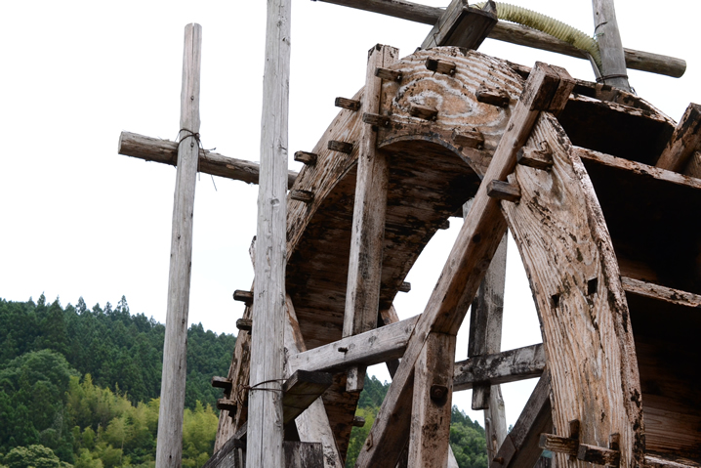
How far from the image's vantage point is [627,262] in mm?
3205

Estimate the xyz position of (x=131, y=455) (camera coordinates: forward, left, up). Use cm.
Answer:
(4300, 1121, -1134)

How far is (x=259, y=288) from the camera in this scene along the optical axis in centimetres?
429

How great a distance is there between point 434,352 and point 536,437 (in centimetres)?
102

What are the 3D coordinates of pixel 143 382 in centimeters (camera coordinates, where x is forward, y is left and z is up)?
(4688, 1157, -828)

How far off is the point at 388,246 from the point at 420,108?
61.2 inches

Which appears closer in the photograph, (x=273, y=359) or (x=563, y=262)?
(x=563, y=262)

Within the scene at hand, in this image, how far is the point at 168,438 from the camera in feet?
18.1

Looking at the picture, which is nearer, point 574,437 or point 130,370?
point 574,437

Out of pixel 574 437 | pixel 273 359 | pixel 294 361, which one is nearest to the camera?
pixel 574 437

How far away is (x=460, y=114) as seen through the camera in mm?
3934

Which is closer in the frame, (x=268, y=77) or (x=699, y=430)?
(x=699, y=430)

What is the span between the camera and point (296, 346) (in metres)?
5.27

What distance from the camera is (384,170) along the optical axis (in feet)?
15.3

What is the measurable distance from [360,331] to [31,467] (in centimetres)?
3497

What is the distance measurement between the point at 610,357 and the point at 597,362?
90 millimetres

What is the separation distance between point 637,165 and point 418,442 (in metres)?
1.50

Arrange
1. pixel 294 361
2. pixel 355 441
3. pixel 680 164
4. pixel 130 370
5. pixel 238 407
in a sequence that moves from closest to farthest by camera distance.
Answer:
pixel 680 164, pixel 294 361, pixel 238 407, pixel 355 441, pixel 130 370

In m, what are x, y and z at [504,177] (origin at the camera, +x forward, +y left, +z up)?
(3.33, -0.61, 0.22)

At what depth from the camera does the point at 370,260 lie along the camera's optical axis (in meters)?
4.46

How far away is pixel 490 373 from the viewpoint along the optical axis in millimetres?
4879

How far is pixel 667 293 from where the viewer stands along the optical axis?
2713 millimetres

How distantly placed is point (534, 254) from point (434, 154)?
1687 millimetres
